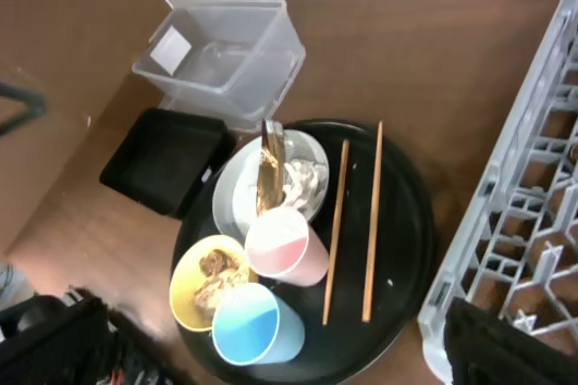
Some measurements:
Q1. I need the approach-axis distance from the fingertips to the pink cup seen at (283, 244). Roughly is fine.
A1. Approx. 26 centimetres.

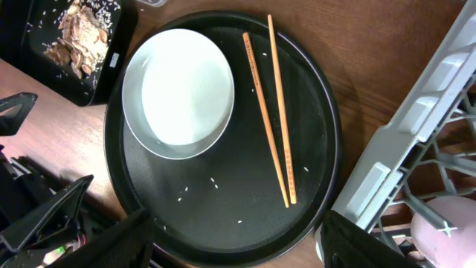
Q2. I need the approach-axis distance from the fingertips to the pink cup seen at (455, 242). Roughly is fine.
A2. Approx. 7 centimetres.

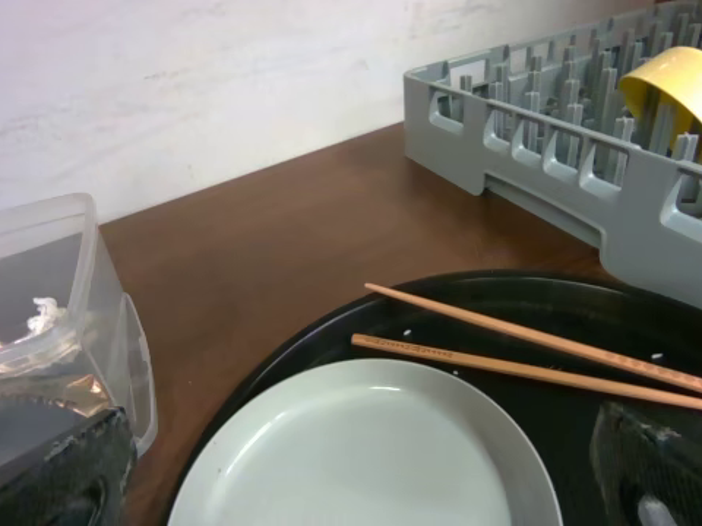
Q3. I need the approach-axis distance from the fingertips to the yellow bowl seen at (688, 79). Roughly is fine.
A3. Approx. 35 centimetres.

